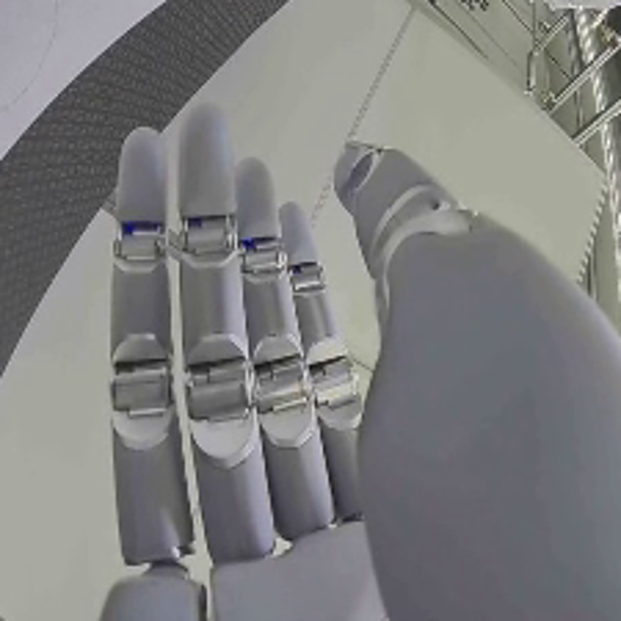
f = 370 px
Prompt: what's the gap in depth from point (100, 183) to point (451, 89)
(in m) Answer in a sentence.
Response: The front-to-back separation from point (100, 183) back to point (451, 89) is 0.87 m.

Prompt: what's the gap in depth from point (95, 73) to point (313, 59)
(in m) Answer in a sentence.
Response: The front-to-back separation from point (95, 73) back to point (313, 59) is 0.95 m.

Prompt: Say the depth of point (329, 216). (in m) Answer in a sentence.
Response: Looking through the camera, point (329, 216) is about 1.30 m away.

Prompt: Say how far point (329, 216) is from point (503, 100). (in m) Answer in a sentence.
Response: In the real scene, point (329, 216) and point (503, 100) are separated by 0.77 m, point to point.

Prompt: What is the Euclidean distance between point (313, 59) and point (534, 125) in m? Answer in a sentence.
Response: As the crow flies, point (313, 59) to point (534, 125) is 0.88 m.

